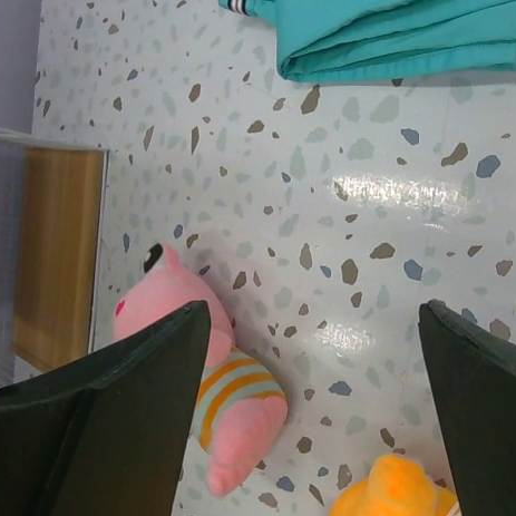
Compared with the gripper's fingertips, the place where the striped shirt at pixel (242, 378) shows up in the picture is lower.
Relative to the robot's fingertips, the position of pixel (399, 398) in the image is lower.
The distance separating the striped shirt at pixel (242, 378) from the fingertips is 194 millimeters.
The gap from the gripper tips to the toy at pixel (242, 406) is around 184 millimeters.
